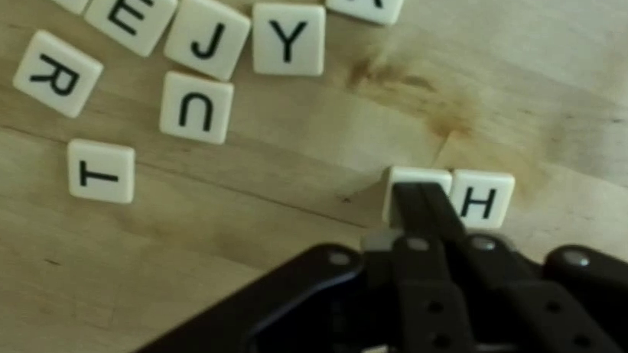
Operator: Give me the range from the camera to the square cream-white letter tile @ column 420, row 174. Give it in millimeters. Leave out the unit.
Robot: 169
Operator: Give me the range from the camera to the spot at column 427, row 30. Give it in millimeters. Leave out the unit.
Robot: 149
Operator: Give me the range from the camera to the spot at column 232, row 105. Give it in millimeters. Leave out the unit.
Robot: 160
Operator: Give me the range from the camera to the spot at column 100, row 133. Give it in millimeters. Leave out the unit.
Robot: 165
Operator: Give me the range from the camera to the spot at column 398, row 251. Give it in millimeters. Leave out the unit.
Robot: 124
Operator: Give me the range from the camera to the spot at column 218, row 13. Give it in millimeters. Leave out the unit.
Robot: 143
